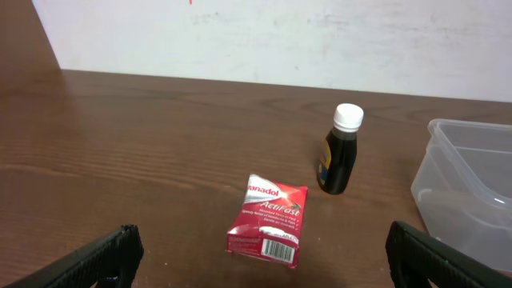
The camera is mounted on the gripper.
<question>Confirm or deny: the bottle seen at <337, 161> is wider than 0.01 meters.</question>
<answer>yes</answer>
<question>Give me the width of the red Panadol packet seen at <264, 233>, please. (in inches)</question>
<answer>2.4 inches</answer>
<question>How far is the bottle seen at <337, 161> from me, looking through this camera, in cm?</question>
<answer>29.6 centimeters</answer>
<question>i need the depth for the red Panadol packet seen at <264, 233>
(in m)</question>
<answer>0.241 meters</answer>
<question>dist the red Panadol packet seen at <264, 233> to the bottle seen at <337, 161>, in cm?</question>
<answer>11.9 centimeters</answer>
